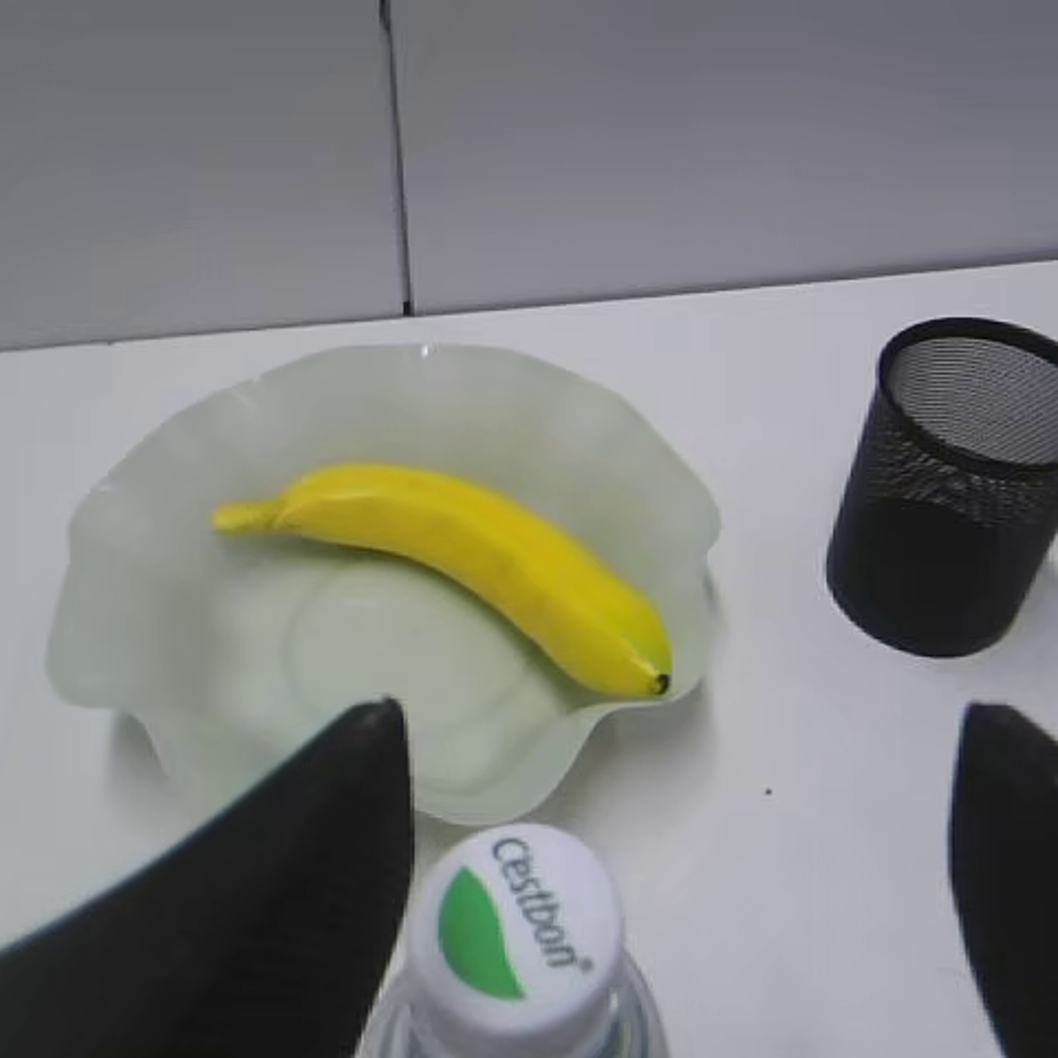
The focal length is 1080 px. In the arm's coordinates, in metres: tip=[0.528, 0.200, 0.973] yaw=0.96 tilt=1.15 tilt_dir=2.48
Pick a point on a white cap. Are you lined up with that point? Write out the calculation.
White cap: at (516, 935)
Going straight down, the gripper lands at: (640, 962)
Error right in the picture ~ -0.018 m
Error up in the picture ~ 0.002 m
Picture right, in the arm's axes = (cos(yaw), sin(yaw)) = (cos(0.96), sin(0.96)) = (0.574, 0.819)
Picture up, in the arm's axes = (-sin(yaw), cos(yaw)) = (-0.819, 0.574)
Move = error right * picture right + error up * picture up = -0.018 * (0.574, 0.819) + 0.002 * (-0.819, 0.574) = (-0.012, -0.014) m
New position = tip + move = (0.528, 0.200) + (-0.012, -0.014) = (0.516, 0.186) m
Length of the move = sqrt((-0.012)**2 + (-0.014)**2) = 0.018 m
Lined up (within 0.02 m)? 0.018 < 0.02, so yes
